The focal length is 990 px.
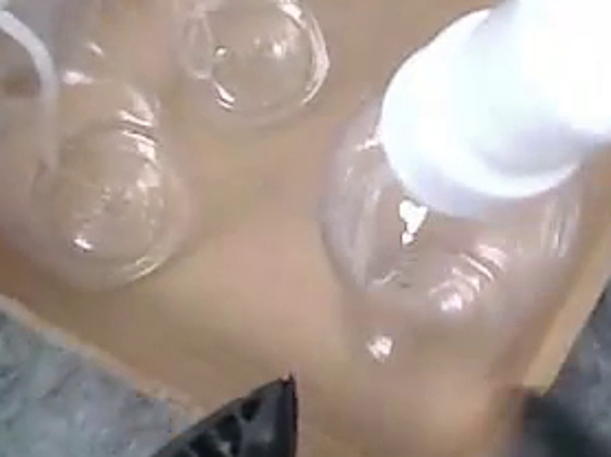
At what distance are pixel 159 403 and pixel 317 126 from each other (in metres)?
0.08

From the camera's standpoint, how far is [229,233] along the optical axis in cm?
24.4

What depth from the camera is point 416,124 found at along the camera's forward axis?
123 millimetres

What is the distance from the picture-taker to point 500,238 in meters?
0.14

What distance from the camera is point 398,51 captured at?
25.9cm

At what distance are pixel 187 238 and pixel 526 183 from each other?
0.14 meters

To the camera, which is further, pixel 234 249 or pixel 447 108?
pixel 234 249

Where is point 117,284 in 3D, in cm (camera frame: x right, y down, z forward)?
(-4.4, 1.3, 24.0)

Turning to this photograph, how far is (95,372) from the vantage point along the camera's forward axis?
0.771ft

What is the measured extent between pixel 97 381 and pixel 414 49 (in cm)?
11.5

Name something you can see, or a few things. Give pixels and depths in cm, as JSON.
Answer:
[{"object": "white spray tops", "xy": [539, 80], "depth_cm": 9.6}]

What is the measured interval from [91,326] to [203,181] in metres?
0.04

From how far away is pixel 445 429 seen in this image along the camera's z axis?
0.23 m

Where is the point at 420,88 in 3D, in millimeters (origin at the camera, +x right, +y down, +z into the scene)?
(14, -17, 122)

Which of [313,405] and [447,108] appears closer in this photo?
[447,108]

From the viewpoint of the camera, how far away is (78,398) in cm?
23.3

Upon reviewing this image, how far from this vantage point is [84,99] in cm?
17.9

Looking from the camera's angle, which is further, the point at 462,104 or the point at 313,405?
the point at 313,405
